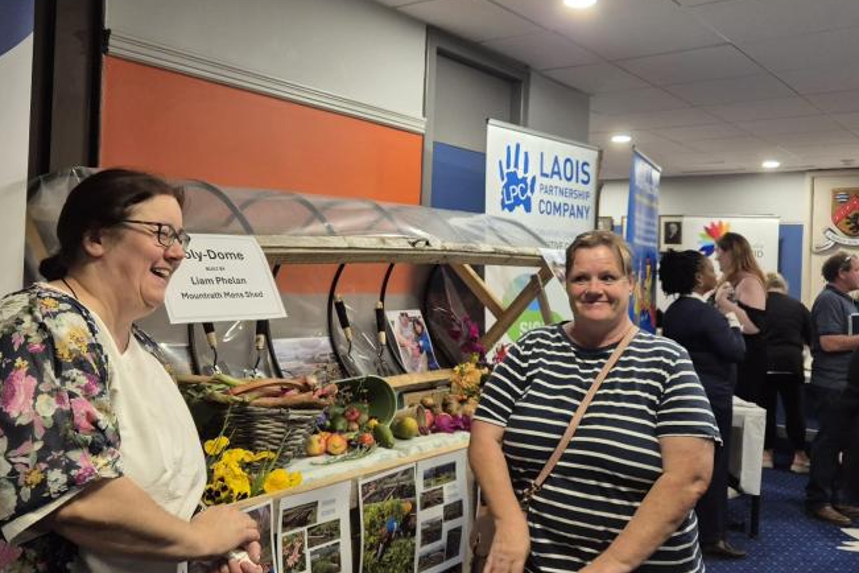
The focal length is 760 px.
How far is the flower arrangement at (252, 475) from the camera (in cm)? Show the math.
Edges: (206, 476), (301, 476)
Real size ≈ 22.5 cm
Size in the image = 301 − 206 = 95 px
Distance = focal length × real size ÷ size in the image = 760 × 22.5 ÷ 95 = 180.0 cm
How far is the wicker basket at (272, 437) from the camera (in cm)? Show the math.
Edges: (222, 427), (312, 432)
Real size ≈ 23.1 cm
Size in the image = √((312 − 222)² + (432 − 427)²) = 90 px
Distance = focal length × real size ÷ size in the image = 760 × 23.1 ÷ 90 = 195.1 cm
